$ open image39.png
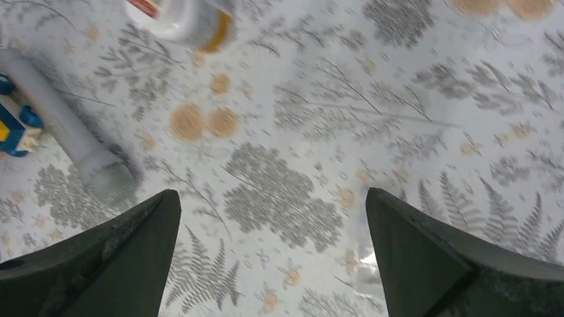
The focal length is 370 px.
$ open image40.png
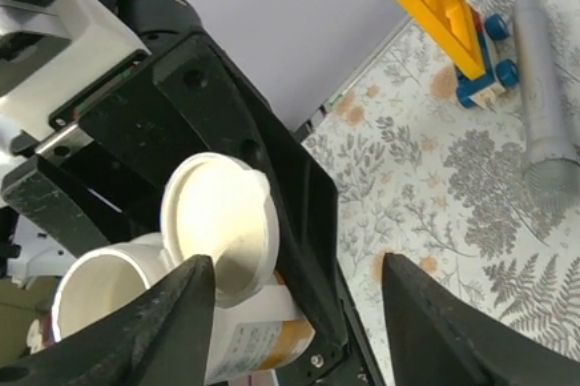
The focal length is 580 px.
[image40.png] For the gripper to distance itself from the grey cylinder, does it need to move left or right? Left
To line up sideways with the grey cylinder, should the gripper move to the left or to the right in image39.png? Left
